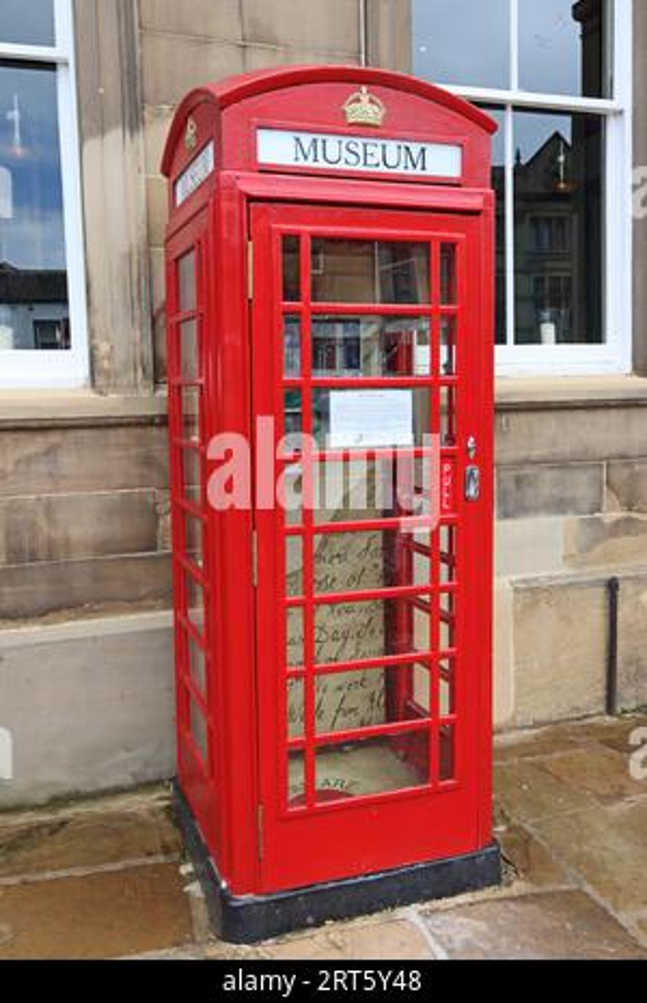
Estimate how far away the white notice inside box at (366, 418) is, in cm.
285.4
